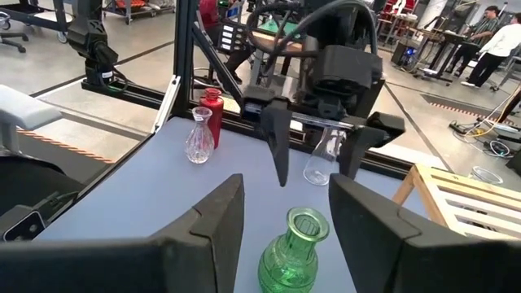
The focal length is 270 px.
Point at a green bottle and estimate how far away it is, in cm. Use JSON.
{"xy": [288, 264], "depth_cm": 32.6}
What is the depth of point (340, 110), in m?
0.28
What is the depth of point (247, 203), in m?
0.48
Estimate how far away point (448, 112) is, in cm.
380.8
